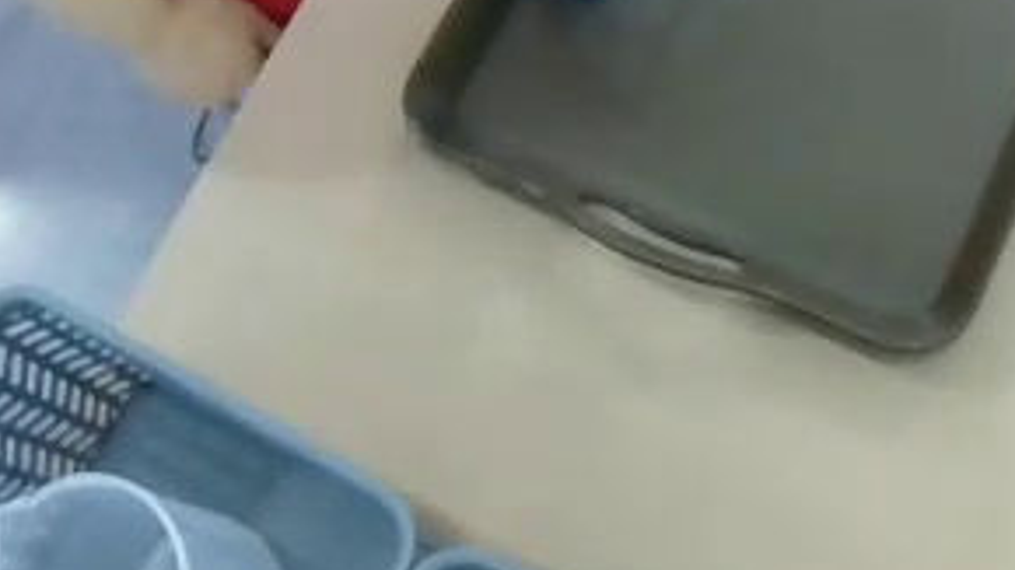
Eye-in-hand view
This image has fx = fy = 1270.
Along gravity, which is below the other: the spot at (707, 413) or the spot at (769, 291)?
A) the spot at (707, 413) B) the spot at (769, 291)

A)

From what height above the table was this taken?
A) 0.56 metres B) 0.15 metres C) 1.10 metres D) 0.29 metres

A)

